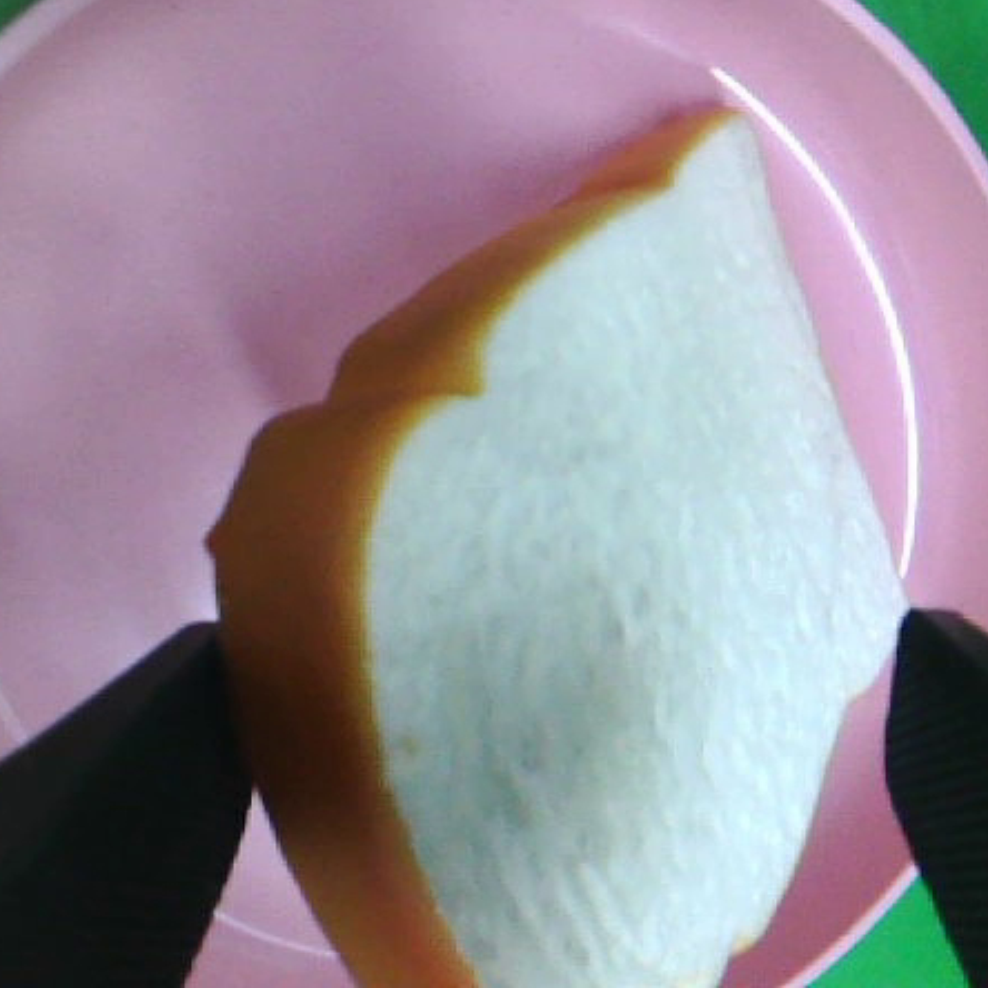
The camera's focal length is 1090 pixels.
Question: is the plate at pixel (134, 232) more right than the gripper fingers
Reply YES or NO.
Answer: NO

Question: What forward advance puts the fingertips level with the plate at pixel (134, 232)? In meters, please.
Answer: About 0.071 m along the axis.

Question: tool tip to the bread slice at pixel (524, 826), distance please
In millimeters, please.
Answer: Around 17 mm to the bread slice at pixel (524, 826).

